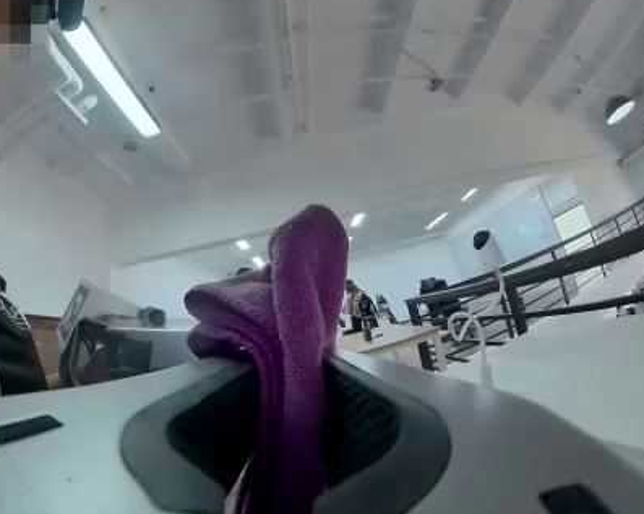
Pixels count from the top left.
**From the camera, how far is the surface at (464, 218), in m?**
About 6.706 meters.

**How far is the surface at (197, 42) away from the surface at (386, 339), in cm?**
That's roughly 335.8 centimeters.

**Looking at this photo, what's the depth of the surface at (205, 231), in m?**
The surface at (205, 231) sits about 2.999 meters away.

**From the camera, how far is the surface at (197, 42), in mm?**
The surface at (197, 42) sits about 1598 millimeters away.

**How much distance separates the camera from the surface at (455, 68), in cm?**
I'd estimate 289.8 centimeters.

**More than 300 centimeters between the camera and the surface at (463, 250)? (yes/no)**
yes

